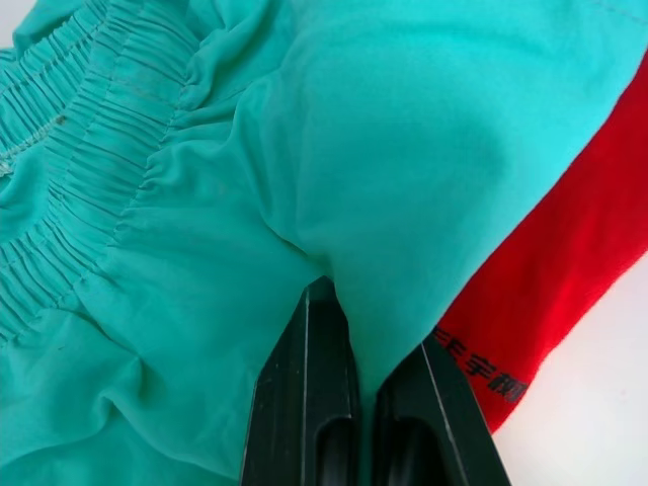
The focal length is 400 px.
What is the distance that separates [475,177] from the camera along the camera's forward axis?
0.199ft

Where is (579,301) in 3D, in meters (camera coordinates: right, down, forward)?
(0.053, 0.013, 0.083)

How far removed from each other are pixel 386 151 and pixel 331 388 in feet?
0.126

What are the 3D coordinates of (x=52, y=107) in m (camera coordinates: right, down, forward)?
(-0.090, -0.044, 0.130)

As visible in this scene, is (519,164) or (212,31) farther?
(212,31)

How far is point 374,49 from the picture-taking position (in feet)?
0.223

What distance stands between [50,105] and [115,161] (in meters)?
0.040

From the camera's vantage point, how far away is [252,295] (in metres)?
0.096

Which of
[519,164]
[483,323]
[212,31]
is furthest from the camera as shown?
[212,31]

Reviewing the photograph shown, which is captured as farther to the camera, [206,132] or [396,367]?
[206,132]

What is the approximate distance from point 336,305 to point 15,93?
5.52 inches

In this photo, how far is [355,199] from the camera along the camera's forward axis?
0.068 metres

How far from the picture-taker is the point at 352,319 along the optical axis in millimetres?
65

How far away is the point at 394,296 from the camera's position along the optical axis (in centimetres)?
6.2

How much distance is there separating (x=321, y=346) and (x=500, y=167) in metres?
0.039

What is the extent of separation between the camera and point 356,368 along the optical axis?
0.063m

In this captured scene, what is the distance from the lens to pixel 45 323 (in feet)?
0.350

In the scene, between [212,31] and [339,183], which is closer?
[339,183]

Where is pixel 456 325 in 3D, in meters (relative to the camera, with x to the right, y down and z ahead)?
(0.028, 0.018, 0.084)

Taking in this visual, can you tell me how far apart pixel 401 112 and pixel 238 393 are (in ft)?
0.223

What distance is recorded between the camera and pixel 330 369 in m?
0.060

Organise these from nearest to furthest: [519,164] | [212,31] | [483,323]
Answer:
[519,164], [483,323], [212,31]
